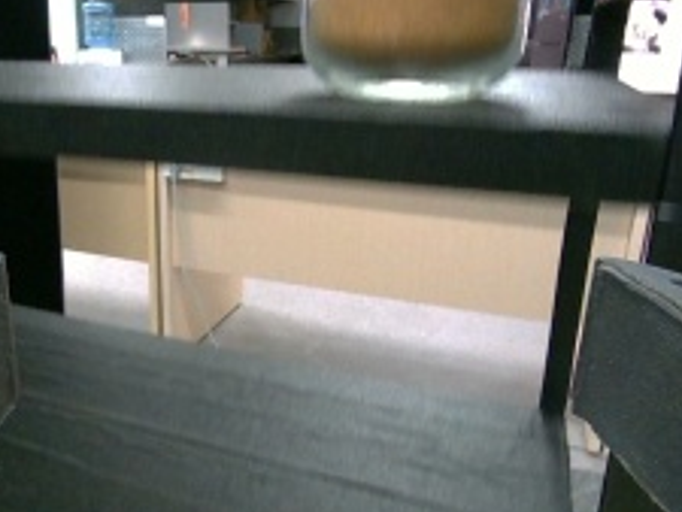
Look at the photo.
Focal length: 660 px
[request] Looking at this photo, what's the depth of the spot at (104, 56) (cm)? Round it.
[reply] 424
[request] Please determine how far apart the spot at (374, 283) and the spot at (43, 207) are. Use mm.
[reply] 756
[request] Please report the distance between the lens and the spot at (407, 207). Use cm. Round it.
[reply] 148
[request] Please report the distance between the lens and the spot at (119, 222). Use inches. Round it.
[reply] 68
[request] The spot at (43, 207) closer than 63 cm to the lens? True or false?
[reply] false
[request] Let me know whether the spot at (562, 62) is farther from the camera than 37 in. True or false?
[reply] true
